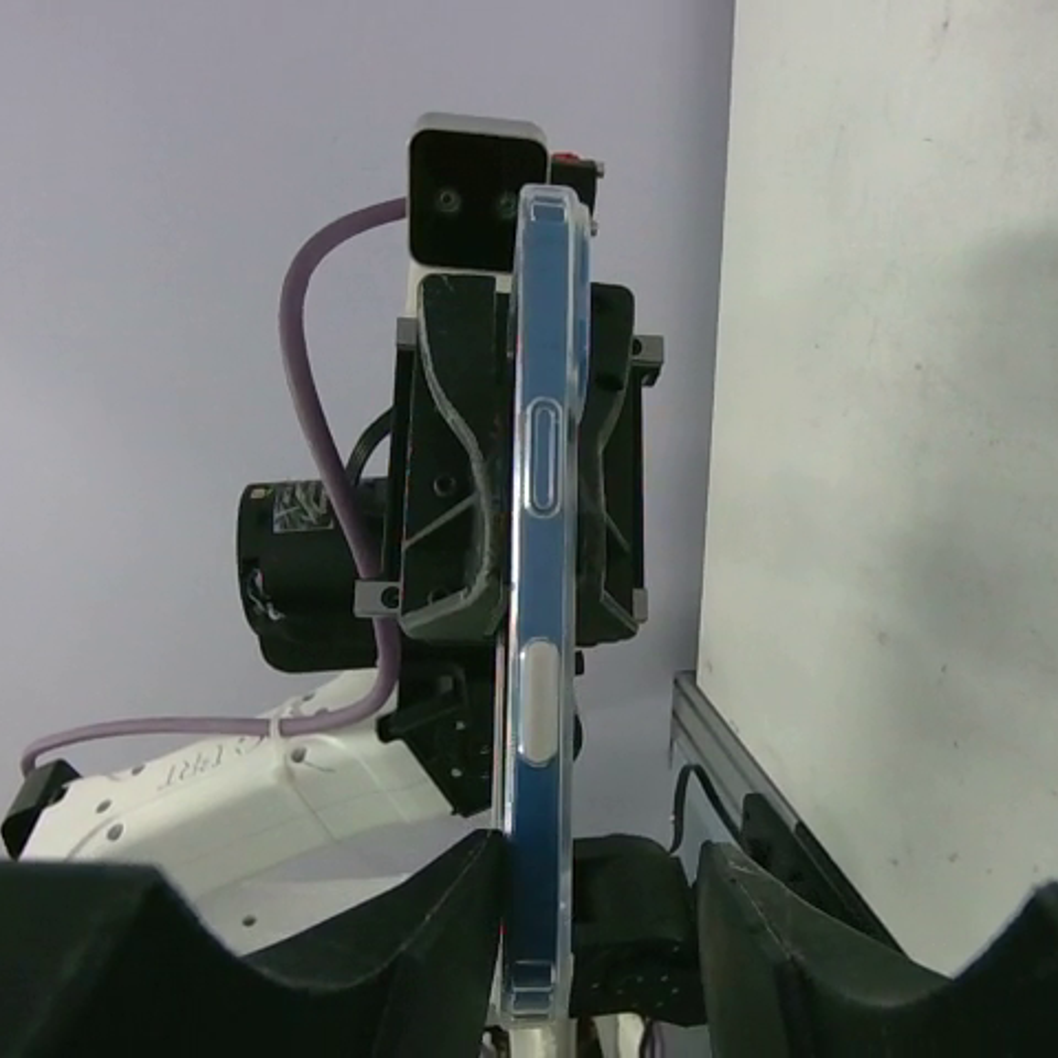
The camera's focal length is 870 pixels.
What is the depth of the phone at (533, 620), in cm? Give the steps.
Actual span ≈ 1.0 cm
Edge pixels: (510, 620), (574, 622)
Apparent span = √((574 - 510)² + (622 - 620)²) = 64 px
Distance = focal length × actual span / apparent span = 870 × 1.0 / 64 = 13.6 cm
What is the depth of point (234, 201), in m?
0.618
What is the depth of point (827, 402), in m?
0.462
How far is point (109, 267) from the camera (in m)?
0.607
